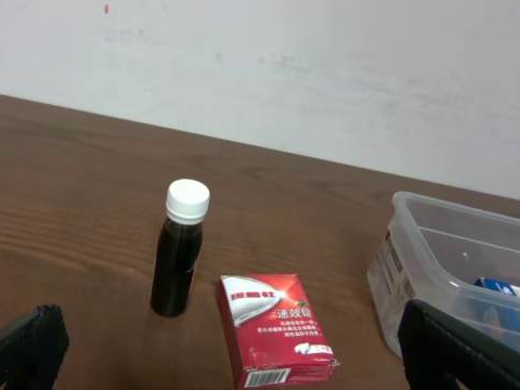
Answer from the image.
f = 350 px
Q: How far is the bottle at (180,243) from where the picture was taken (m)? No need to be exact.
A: 0.25 m
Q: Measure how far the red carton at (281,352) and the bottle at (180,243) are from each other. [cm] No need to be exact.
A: 10 cm
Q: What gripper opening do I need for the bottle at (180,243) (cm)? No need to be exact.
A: 3 cm
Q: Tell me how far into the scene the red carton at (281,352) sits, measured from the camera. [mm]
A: 244 mm
